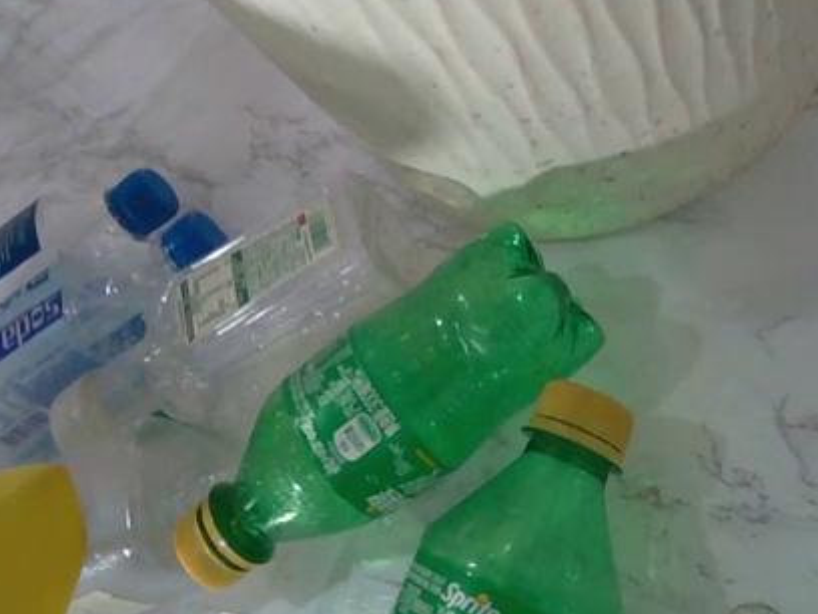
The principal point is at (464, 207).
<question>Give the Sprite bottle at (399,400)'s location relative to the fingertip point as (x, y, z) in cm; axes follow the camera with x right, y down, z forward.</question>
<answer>-2.1, 2.4, 15.2</answer>
